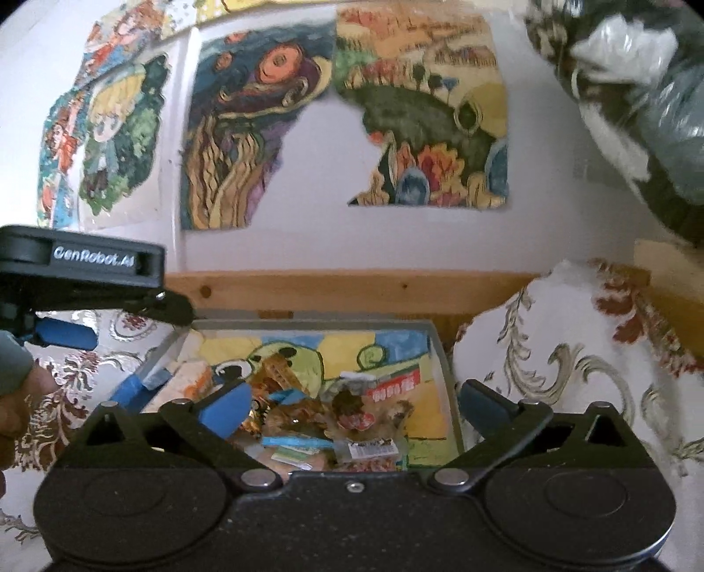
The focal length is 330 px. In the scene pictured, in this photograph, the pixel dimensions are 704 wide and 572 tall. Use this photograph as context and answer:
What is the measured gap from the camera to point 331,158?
454 millimetres

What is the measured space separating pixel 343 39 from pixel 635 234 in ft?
1.949

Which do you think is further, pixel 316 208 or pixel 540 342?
pixel 316 208

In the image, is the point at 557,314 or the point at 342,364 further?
the point at 342,364

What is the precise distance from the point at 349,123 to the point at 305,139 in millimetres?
70

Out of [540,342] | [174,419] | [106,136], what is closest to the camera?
[174,419]

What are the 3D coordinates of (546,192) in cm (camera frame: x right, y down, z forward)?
(29.5, -17.3, 42.8)

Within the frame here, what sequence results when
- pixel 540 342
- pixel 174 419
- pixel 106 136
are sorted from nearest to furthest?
pixel 174 419 < pixel 540 342 < pixel 106 136

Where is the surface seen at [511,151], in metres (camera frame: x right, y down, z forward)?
(0.236, -0.230, 0.421)

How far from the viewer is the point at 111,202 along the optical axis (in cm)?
50.2

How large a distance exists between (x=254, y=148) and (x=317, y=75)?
0.509 ft

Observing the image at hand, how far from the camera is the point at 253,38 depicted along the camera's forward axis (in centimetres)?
41.1

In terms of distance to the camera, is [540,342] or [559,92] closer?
[540,342]

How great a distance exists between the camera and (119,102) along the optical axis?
1.489ft

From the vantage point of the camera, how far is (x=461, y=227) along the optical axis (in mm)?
457

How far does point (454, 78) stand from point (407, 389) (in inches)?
17.52

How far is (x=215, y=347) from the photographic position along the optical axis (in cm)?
42.6

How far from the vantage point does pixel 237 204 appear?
48.3 centimetres

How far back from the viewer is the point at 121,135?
470mm

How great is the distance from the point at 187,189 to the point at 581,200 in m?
0.653

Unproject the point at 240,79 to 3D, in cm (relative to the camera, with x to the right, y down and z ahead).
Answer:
(-19.3, -37.4, 43.2)

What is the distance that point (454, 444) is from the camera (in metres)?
0.245

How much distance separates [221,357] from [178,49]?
0.585 meters
